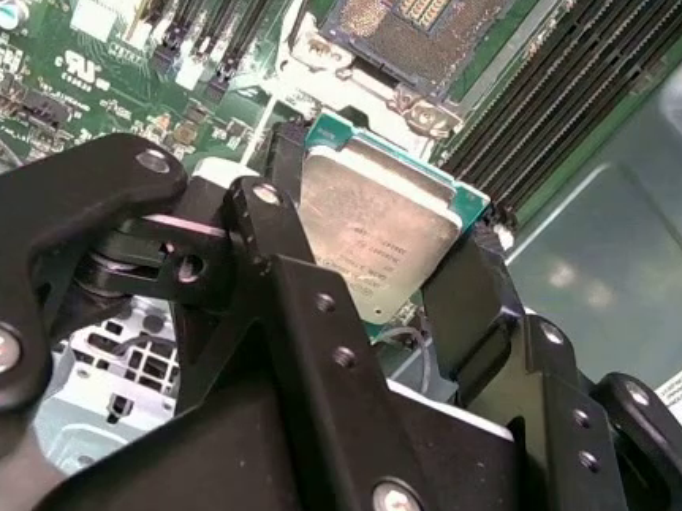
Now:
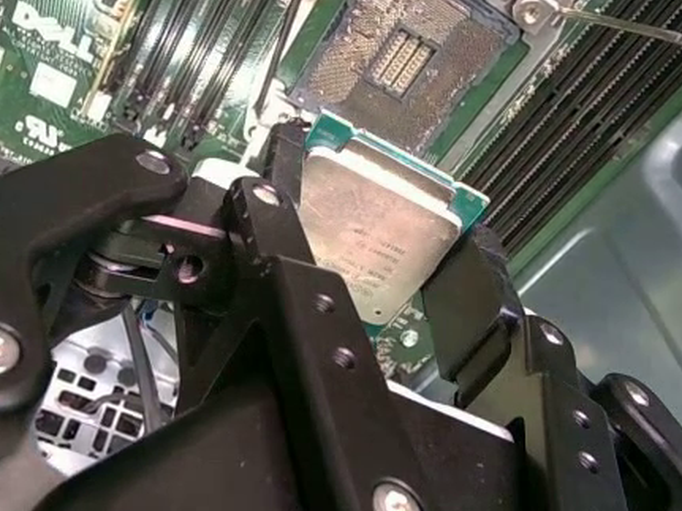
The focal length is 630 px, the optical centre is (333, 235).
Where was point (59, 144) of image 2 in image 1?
[96, 80]
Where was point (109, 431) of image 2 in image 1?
[137, 372]
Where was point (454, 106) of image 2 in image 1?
[479, 40]
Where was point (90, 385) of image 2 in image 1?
[117, 329]
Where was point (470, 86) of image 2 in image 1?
[495, 19]
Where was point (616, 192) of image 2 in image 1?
[633, 127]
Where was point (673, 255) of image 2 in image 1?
out of view
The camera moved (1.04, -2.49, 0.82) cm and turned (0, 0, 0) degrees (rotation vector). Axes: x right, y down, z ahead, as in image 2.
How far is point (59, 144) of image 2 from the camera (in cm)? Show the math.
Same point in image 1: (96, 80)
Lens distortion: small
Corrected for the turn = (96, 80) rotated by (0, 0, 0) degrees = (96, 80)
Parallax in y = 80 − 144 = -64 px
Pixels from centre = 80 − 235 = -155 px
Depth = (focal length × move down − pixels from centre × move ahead) / parallax = (630 × (-2.49) − (-155) × 0.82) / (-64) = (-1568.7 − (-127.1)) / (-64) = -1441.6 / (-64) = 22.5 cm
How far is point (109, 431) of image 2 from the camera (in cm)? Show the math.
Same point in image 1: (137, 372)
Lens distortion: small
Corrected for the turn = (137, 372) rotated by (0, 0, 0) degrees = (137, 372)
Parallax in y = 372 − 431 = -59 px
Pixels from centre = 372 − 235 = 137 px
Depth = (focal length × move down − pixels from centre × move ahead) / parallax = (630 × (-2.49) − 137 × 0.82) / (-59) = (-1568.7 − 112.34) / (-59) = -1681.04 / (-59) = 28.5 cm
